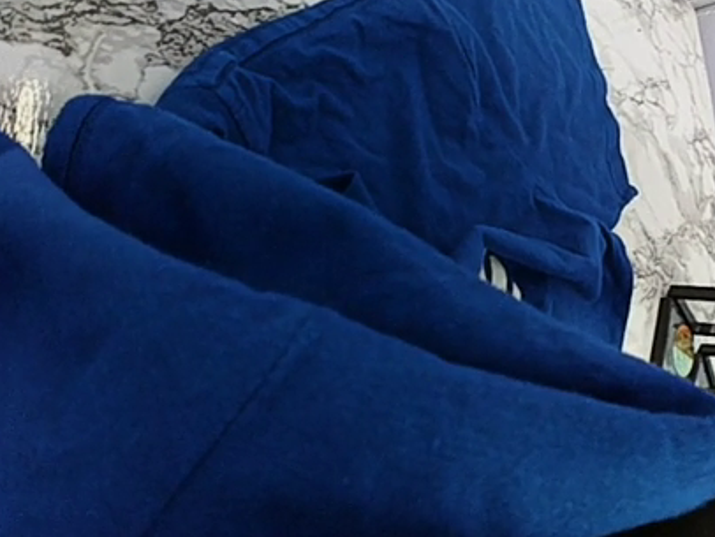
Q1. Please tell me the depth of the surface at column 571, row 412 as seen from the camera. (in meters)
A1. About 0.076 meters.

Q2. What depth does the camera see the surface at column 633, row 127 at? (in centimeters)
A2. About 43.5 centimeters.

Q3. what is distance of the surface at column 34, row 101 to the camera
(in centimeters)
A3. About 15.7 centimeters.

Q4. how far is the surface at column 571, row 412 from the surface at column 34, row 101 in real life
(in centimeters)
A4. About 16.5 centimeters.

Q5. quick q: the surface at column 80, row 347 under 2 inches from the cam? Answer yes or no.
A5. No.

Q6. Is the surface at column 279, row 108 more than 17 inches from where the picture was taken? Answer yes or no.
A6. No.

